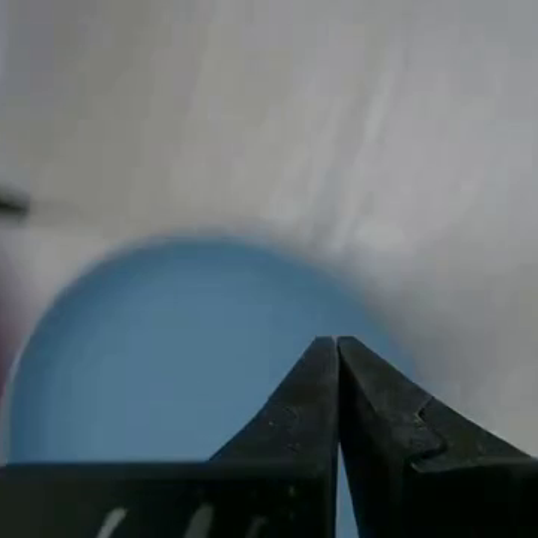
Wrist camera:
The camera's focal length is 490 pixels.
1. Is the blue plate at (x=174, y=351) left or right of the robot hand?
Pretty sure it's left.
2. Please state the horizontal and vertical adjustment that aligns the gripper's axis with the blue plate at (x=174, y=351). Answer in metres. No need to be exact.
Move the gripper 0.07 metres left and 0.06 metres down.
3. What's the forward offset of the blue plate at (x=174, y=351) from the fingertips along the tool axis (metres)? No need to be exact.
0.10 metres more.
